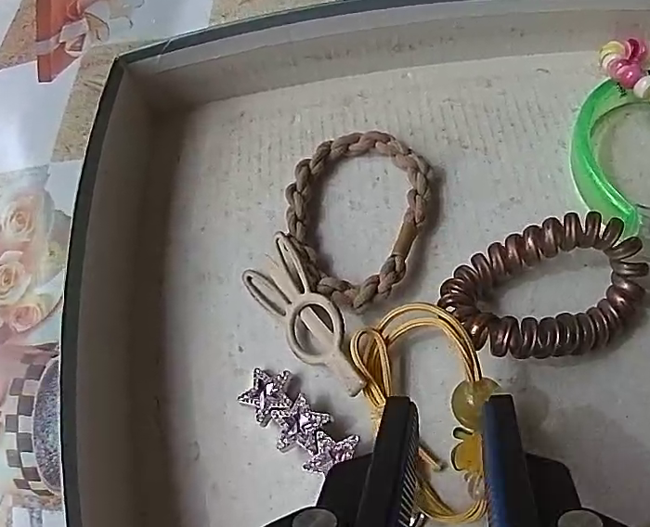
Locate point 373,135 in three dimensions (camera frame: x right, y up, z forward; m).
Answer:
(0.015, 0.042, 0.186)

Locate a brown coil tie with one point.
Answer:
(543,297)

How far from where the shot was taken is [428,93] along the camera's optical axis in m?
0.200

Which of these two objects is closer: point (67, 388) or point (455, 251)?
point (67, 388)

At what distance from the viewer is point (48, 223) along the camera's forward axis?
0.682ft

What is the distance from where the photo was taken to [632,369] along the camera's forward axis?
0.145 metres

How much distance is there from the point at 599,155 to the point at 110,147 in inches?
6.59

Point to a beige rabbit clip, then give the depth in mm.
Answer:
(307, 314), 169 mm

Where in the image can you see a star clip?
[297,422]

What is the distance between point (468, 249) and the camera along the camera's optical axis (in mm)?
171

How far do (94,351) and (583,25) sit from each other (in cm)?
20.2

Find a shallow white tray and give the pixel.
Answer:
[149,226]

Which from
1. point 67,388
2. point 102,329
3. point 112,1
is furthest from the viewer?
point 112,1

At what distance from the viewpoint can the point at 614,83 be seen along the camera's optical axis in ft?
0.560

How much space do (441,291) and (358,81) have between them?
0.095 metres

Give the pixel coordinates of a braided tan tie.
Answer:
(357, 216)

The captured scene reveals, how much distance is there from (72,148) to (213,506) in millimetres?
152

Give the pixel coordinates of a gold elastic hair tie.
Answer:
(418, 347)

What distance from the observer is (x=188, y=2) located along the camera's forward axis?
253 millimetres

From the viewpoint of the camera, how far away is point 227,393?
16.8 cm

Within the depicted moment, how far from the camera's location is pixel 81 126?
0.226 metres

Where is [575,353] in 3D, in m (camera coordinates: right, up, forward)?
(0.067, -0.025, 0.143)

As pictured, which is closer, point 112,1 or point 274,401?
point 274,401
